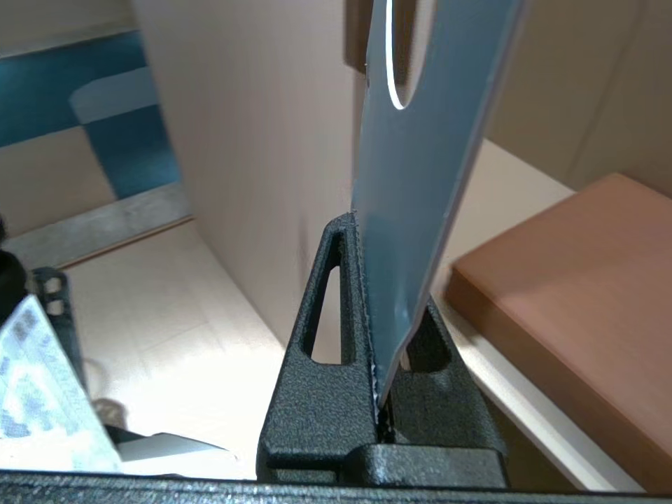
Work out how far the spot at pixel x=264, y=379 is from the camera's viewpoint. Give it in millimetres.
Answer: 1110 mm
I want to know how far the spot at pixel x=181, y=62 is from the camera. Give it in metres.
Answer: 0.883 m
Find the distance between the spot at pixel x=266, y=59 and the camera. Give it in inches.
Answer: 23.3 in
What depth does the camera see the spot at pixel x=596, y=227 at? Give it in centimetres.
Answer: 72.8 cm
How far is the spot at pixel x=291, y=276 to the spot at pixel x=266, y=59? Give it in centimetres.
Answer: 42.2 cm
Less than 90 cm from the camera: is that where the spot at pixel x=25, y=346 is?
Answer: yes
